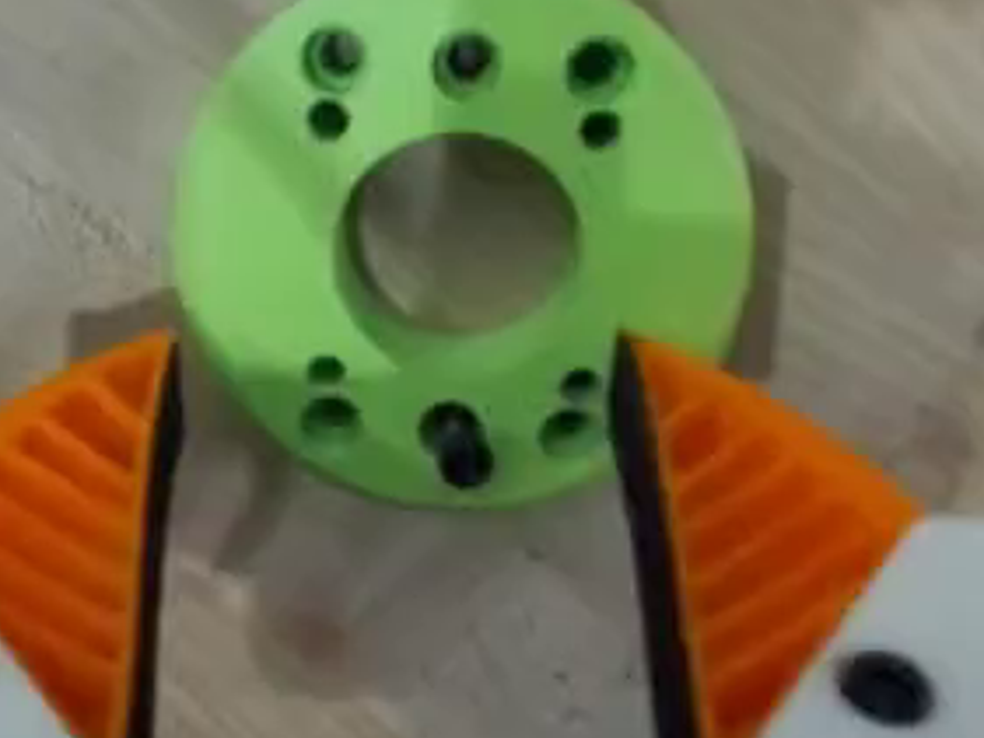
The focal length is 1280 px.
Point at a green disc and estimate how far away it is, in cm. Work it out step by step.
Location: (435, 417)
Edges: (263, 424), (654, 23)
Apparent span = sqrt((654 - 263)**2 + (424 - 23)**2) = 560 px
Actual span ~ 8.9 cm
Depth = focal length * actual span / apparent span = 1280 * 8.9 / 560 = 20.3 cm
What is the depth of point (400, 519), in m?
0.23
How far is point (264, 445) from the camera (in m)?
0.23
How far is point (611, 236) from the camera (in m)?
0.21
